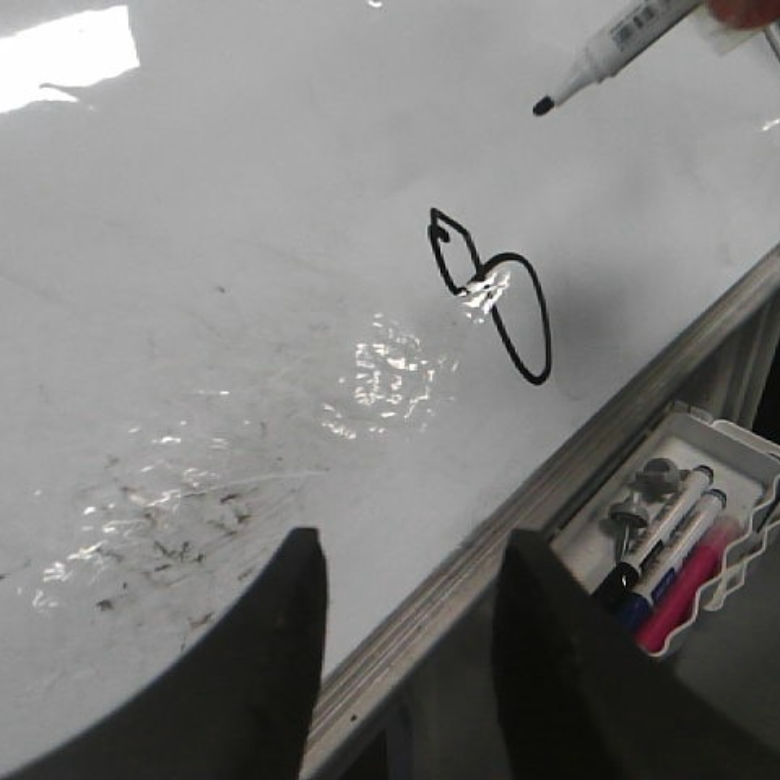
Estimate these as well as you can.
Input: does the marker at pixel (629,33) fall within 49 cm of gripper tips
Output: Yes.
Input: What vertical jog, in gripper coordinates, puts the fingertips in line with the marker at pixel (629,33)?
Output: 7.8 cm up.
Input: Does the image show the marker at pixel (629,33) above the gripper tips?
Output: Yes.
